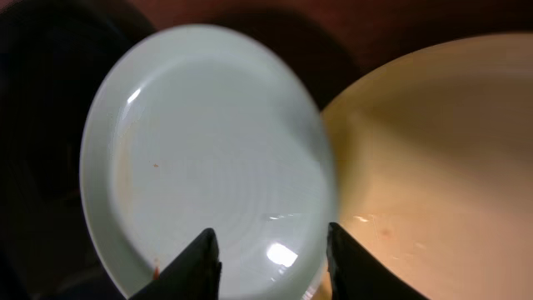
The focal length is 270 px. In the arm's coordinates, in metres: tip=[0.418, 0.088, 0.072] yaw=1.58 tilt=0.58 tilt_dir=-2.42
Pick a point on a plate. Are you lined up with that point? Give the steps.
Plate: at (206, 152)
Spot straight below the gripper: (311, 207)
Error right in the picture ≈ -0.073 m
Error up in the picture ≈ 0.032 m
Picture right, in the arm's axes = (cos(yaw), sin(yaw)) = (cos(1.58), sin(1.58)) = (-0.009, 1.000)
Picture up, in the arm's axes = (-sin(yaw), cos(yaw)) = (-1.000, -0.009)
Move = error right * picture right + error up * picture up = -0.073 * (-0.009, 1.000) + 0.032 * (-1.000, -0.009) = (-0.031, -0.073) m
Goal = tip + move = (0.418, 0.088) + (-0.031, -0.073) = (0.387, 0.015) m
Length of the move = sqrt((-0.031)^2 + (-0.073)^2) = 0.079 m
Lined up (within 0.02 m)? 0.079 >= 0.02, so no
